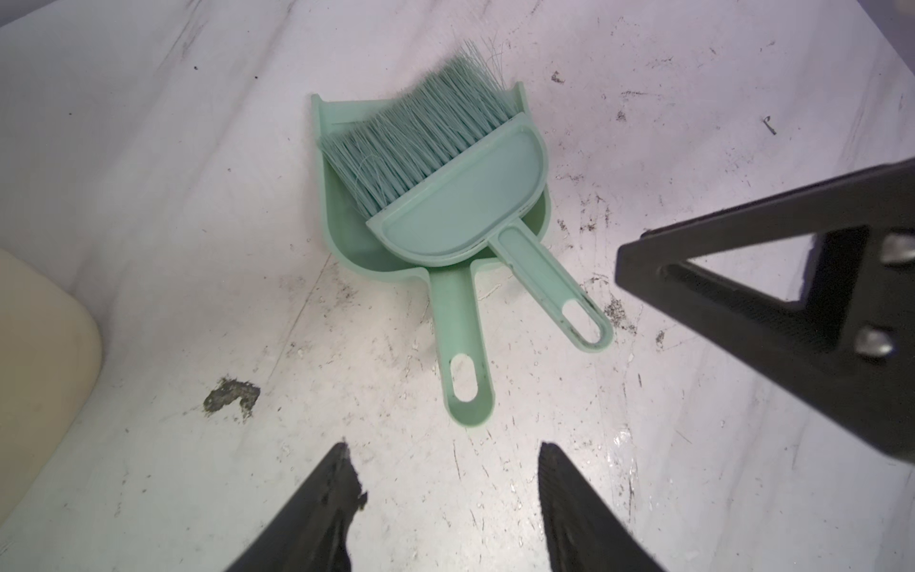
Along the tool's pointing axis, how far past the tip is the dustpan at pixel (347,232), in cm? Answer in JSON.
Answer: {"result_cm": 12.3}
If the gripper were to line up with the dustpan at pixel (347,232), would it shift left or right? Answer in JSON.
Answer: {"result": "left"}
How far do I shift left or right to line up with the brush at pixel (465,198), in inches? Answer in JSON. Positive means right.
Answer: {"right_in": 0.5}
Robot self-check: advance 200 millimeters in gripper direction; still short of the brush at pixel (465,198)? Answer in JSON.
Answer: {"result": false}
